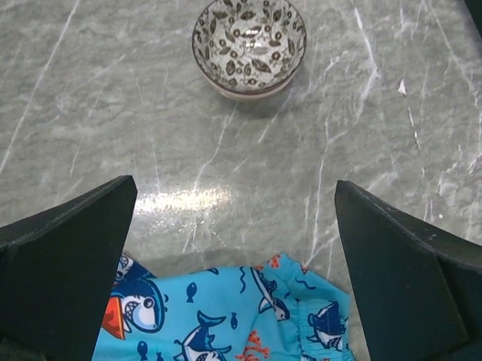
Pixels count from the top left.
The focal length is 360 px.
greater camera distance (the blue cartoon-print cloth located at (269, 311), the leaf-patterned bowl located at (248, 34)): leaf-patterned bowl
the leaf-patterned bowl located at (248, 34) grip opening (cm): 11.9
the leaf-patterned bowl located at (248, 34) → the blue cartoon-print cloth located at (269, 311) length (cm): 29.5
